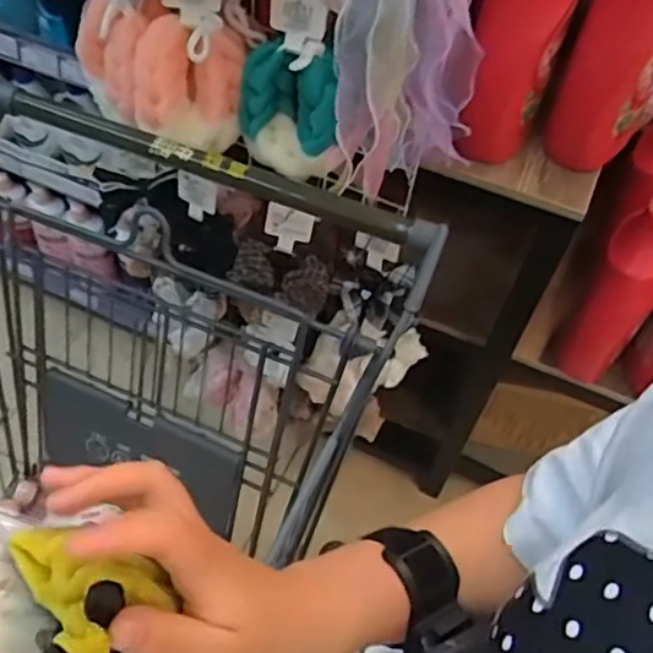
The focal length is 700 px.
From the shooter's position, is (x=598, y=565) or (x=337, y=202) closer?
(x=598, y=565)

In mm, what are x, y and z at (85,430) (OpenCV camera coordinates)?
(-302, 129, 869)

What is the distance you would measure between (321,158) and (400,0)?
0.638 feet

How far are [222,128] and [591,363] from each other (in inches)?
25.34

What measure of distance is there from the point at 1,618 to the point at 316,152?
542 millimetres

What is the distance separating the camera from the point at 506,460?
1.524 metres

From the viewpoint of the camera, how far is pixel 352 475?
4.841ft

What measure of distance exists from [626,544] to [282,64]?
1.831 feet

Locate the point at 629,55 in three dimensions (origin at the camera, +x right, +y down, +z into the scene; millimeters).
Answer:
(322, -289, 736)

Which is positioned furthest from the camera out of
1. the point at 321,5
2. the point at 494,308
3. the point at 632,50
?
the point at 494,308

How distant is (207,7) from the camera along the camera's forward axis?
689 millimetres

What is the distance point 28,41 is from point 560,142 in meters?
0.849

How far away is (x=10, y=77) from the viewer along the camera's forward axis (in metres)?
1.236

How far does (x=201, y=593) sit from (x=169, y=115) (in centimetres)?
59.0

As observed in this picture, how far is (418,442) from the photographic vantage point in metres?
1.533

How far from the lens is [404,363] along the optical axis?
109.2 cm

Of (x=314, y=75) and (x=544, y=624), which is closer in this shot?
(x=544, y=624)

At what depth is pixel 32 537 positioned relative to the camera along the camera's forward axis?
308 mm

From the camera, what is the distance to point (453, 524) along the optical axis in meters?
0.454

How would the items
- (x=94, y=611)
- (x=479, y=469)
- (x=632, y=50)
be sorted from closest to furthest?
(x=94, y=611) → (x=632, y=50) → (x=479, y=469)

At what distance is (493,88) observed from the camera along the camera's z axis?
2.446 ft

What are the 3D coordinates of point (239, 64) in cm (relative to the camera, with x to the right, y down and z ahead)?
(-9.4, -28.2, 72.4)

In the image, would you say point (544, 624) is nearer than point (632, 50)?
Yes
